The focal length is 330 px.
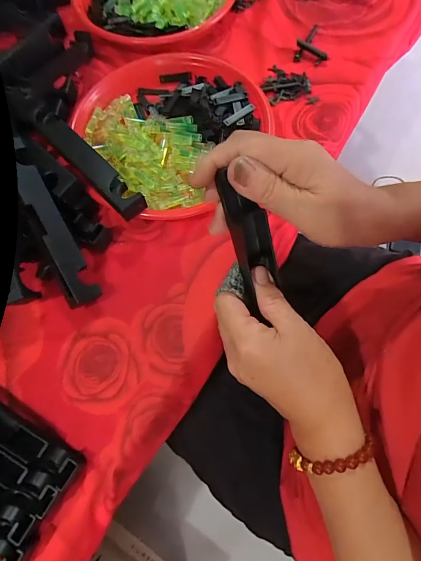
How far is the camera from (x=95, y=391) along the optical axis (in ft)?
1.139

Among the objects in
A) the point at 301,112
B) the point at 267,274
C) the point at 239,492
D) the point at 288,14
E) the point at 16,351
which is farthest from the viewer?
the point at 288,14

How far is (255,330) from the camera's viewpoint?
0.235 metres

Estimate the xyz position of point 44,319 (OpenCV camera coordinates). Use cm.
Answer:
(-18.9, 4.5, 37.9)

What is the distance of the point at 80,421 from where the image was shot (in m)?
0.338

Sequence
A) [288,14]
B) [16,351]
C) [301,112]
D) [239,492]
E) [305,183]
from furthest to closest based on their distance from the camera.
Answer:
[288,14] > [301,112] > [239,492] > [16,351] > [305,183]

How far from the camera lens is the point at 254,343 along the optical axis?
0.229m

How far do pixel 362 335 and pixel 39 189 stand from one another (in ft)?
1.216

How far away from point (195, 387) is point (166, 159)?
277mm

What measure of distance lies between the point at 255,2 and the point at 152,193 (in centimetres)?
38.5

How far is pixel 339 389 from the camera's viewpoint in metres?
0.232

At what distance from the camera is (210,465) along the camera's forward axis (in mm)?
411

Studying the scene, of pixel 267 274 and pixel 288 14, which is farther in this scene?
pixel 288 14

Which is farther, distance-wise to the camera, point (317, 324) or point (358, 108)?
point (358, 108)

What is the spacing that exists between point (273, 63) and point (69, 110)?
0.978 feet

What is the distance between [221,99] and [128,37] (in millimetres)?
178

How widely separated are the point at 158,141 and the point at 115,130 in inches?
2.31

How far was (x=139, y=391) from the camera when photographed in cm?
34.4

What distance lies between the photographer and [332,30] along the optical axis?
0.501 metres

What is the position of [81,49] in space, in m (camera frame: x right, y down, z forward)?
(-0.188, -0.337, 0.486)

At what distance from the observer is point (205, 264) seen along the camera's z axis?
38.5 cm

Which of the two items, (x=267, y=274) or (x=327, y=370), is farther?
(x=267, y=274)

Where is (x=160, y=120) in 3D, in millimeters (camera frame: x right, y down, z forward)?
(-65, -209, 436)
